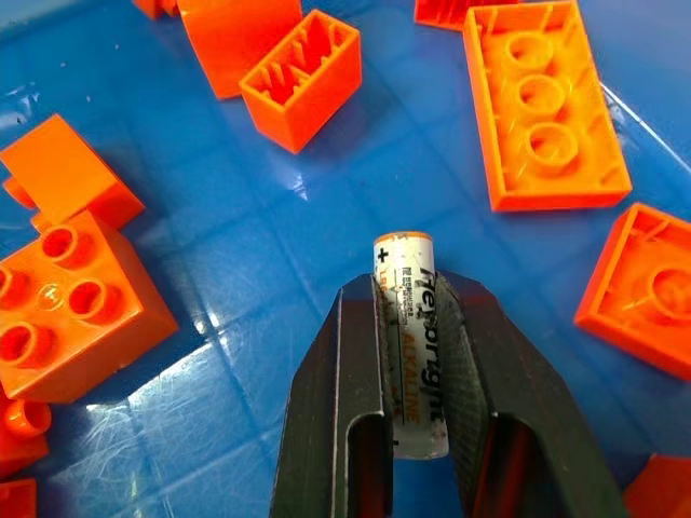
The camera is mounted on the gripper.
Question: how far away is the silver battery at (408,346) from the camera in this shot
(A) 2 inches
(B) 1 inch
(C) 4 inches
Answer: C

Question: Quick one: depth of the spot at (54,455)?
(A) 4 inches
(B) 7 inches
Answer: A

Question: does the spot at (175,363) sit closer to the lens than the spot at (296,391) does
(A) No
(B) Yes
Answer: A

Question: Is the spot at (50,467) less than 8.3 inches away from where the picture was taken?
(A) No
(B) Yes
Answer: B

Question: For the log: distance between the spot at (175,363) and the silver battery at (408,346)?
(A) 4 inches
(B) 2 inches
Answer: B

